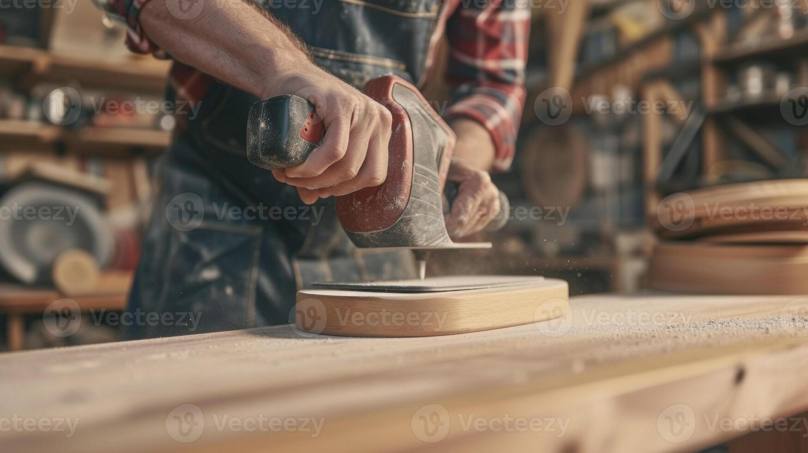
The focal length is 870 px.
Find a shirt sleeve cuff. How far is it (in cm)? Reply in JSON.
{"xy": [490, 124], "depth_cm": 110.7}
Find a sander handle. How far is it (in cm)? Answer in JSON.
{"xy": [282, 132], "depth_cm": 68.7}
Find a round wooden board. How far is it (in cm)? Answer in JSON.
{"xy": [431, 307], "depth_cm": 74.1}
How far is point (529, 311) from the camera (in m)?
0.809
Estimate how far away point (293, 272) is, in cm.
99.2
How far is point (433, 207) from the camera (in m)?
0.817
